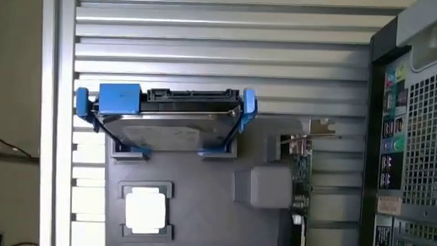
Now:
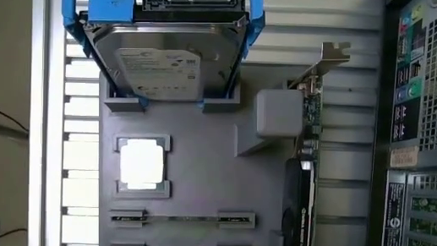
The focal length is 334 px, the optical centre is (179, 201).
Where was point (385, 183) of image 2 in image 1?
[373, 225]
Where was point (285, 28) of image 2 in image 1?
[279, 79]
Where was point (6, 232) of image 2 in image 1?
[10, 245]
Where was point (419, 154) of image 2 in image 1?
[402, 205]
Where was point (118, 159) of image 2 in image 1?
[123, 205]
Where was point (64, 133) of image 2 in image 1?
[72, 179]
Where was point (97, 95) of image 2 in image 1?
[103, 144]
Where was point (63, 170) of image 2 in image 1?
[72, 214]
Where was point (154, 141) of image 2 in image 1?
[156, 189]
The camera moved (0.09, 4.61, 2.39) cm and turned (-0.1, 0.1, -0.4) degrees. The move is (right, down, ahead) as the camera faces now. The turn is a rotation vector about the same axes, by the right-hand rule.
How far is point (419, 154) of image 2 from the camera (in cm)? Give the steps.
In image 1: (402, 205)
Lens distortion: small
Without the rotation = (402, 205) rotated by (0.1, -0.1, 0.4) degrees = (401, 206)
Shift in y = 206 − 154 = 52 px
Pixels from centre = 206 − 201 = 5 px
Depth = (focal length × move down − pixels from centre × move ahead) ÷ shift = (334 × 4.61 − 5 × 2.39) ÷ 52 = (1539.74 − 11.95) ÷ 52 = 1527.79 ÷ 52 = 29.4 cm
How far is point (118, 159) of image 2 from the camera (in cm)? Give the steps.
In image 1: (123, 205)
Lens distortion: small
Without the rotation = (123, 205) rotated by (0.1, -0.1, 0.4) degrees = (122, 204)
Shift in y = 204 − 159 = 45 px
Pixels from centre = 204 − 201 = 3 px
Depth = (focal length × move down − pixels from centre × move ahead) ÷ shift = (334 × 4.61 − 3 × 2.39) ÷ 45 = (1539.74 − 7.17) ÷ 45 = 1532.57 ÷ 45 = 34.1 cm
